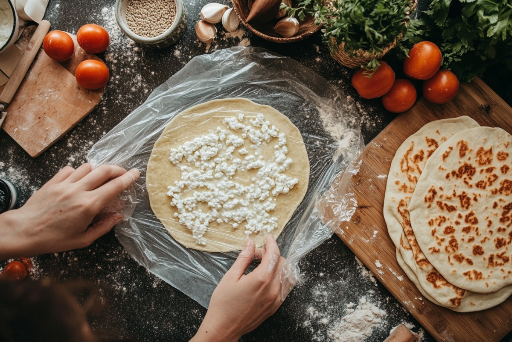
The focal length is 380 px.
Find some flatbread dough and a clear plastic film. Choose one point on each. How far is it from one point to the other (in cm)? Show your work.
Flatbread dough: pixel (207, 124), depth ~ 56.1 cm
Clear plastic film: pixel (259, 88), depth ~ 56.5 cm
Difference in the image plane ~ 9.5 cm
Depth difference = 56.5 - 56.1 = 0.4 cm
Total distance = sqrt(difference in the image plane**2 + depth difference**2) = sqrt(9.5**2 + 0.4**2) = 9.5 cm
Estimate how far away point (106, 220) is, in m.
0.531
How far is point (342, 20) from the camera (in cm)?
44.5
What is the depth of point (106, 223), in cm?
52.8
